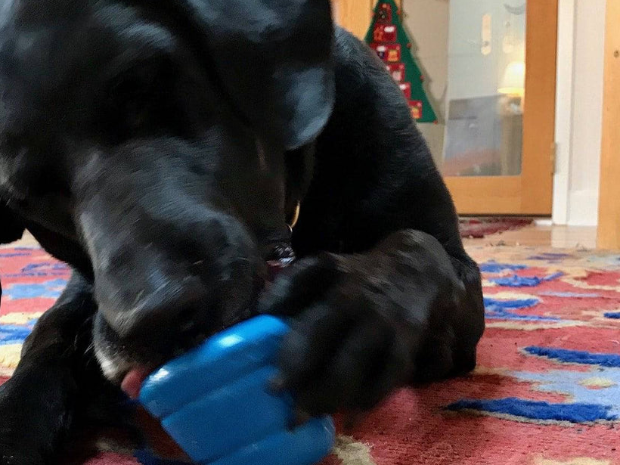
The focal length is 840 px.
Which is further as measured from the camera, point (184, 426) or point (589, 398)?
point (589, 398)

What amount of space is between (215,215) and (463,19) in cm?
444

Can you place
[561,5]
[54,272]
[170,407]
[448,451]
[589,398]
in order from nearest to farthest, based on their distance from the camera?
[170,407] → [448,451] → [589,398] → [54,272] → [561,5]

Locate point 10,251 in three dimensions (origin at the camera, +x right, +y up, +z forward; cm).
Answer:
(-114, -7, 318)

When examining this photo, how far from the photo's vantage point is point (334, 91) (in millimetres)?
887

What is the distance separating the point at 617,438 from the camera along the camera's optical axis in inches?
32.6

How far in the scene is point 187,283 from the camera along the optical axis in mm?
655

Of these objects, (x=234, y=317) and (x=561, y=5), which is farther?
(x=561, y=5)

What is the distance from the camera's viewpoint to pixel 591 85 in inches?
173

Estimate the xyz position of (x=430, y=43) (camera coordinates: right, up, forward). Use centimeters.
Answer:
(69, 107, 497)

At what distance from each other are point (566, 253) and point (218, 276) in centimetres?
221

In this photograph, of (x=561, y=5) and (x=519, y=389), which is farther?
(x=561, y=5)

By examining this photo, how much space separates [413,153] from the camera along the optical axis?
1.09 metres

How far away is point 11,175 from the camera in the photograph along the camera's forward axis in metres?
0.80

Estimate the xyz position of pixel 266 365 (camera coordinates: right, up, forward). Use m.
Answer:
(-0.03, -0.10, 0.63)

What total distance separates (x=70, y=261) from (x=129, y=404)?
18cm

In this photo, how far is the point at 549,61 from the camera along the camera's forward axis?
4539 millimetres

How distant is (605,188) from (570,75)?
178cm

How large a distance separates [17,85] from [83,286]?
1.18 feet

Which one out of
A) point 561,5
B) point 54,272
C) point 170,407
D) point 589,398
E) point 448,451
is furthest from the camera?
point 561,5

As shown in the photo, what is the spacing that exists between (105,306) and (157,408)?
0.09 metres

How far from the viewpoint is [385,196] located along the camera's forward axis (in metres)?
1.03

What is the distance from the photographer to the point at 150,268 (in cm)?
67
